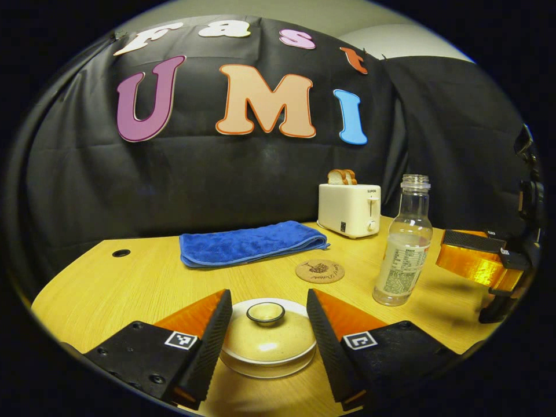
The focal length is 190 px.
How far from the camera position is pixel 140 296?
195 mm

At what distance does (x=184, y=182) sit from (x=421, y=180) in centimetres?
54.0

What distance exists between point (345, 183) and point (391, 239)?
0.352 m

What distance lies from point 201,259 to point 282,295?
172 millimetres

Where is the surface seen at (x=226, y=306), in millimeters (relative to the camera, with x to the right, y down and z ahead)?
(-37, 83, 117)

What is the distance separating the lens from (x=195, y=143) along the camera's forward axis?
1.520 feet

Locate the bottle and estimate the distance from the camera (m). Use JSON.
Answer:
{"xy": [403, 248], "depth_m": 0.175}

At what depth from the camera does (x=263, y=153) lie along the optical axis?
0.541 metres

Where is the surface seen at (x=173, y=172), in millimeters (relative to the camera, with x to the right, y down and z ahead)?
(-297, -118, 462)

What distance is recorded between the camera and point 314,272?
1.013 feet

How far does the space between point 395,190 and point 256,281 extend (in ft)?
2.617

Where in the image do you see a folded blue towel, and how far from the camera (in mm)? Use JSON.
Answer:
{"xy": [247, 243], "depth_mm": 393}

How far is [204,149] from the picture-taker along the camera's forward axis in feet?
1.564

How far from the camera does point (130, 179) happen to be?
41.4 centimetres

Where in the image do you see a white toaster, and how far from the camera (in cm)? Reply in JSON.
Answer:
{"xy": [350, 208], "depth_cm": 47.0}

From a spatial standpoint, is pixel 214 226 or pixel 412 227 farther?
pixel 214 226

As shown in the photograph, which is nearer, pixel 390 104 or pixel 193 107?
pixel 193 107

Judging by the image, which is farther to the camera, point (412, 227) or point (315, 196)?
point (315, 196)

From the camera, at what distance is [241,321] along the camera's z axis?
0.372 ft

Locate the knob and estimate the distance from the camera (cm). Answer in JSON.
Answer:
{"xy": [265, 313], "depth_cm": 11.4}

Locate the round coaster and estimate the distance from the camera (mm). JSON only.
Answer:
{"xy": [319, 271], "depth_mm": 311}

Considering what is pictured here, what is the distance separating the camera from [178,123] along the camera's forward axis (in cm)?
42.5

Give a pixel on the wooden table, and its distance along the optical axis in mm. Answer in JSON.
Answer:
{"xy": [131, 284], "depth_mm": 221}
